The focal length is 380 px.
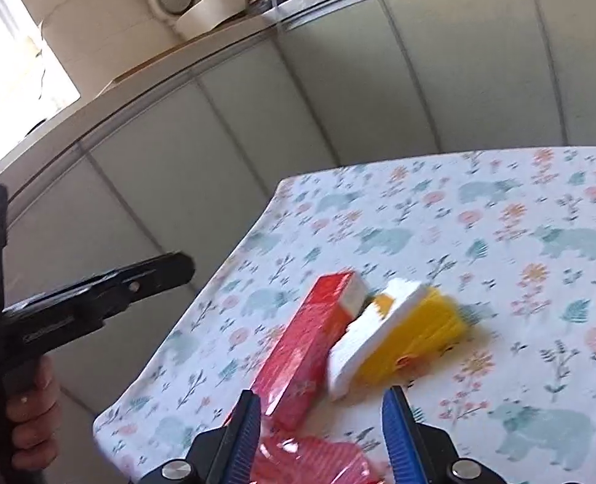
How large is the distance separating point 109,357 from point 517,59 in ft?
3.88

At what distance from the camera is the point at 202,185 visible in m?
0.89

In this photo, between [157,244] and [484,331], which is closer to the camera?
[484,331]

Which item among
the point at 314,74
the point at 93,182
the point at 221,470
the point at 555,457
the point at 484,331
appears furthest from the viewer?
the point at 314,74

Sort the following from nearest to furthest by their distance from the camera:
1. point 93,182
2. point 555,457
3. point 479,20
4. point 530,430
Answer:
point 555,457, point 530,430, point 93,182, point 479,20

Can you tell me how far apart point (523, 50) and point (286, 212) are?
786 millimetres

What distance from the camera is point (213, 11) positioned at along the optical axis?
1.22 metres

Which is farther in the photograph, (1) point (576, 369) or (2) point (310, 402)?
(2) point (310, 402)

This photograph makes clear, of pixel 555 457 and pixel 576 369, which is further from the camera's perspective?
pixel 576 369

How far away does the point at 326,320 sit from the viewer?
27.4cm

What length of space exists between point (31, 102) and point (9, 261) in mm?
813

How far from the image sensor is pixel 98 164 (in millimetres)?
683

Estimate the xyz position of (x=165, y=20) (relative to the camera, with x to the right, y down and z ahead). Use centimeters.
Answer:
(-57.5, -98.1, 137.5)

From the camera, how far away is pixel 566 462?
13.6cm

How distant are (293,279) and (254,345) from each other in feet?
0.27

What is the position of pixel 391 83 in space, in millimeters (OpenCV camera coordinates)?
(264, -476, 1028)

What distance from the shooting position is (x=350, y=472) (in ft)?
0.59

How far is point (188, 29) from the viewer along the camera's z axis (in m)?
1.34

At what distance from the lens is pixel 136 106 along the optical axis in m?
0.75

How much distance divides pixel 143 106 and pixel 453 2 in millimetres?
789

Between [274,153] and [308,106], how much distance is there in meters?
0.26

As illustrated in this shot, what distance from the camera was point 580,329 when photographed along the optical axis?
193 mm

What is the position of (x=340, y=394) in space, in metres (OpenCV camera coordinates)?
(0.028, 0.103, 0.242)
